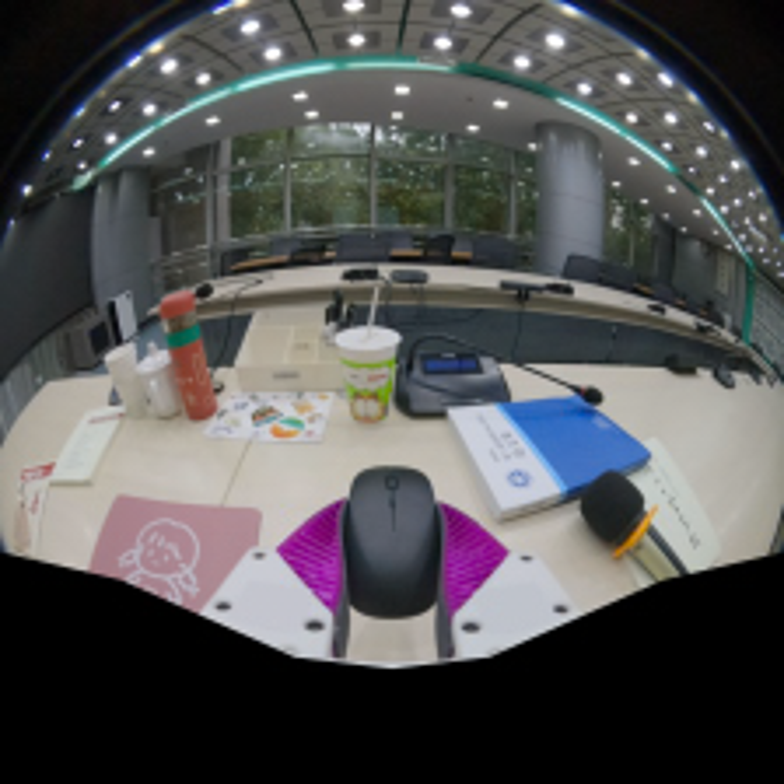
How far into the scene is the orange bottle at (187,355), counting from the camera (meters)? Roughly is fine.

0.41 meters

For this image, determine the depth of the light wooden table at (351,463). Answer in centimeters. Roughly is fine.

40 centimeters

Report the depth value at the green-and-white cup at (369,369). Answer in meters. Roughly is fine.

0.41 meters

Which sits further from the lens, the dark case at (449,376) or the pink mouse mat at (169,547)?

The dark case

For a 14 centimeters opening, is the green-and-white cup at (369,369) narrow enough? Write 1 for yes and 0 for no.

1

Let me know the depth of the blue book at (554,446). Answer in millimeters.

385 millimeters

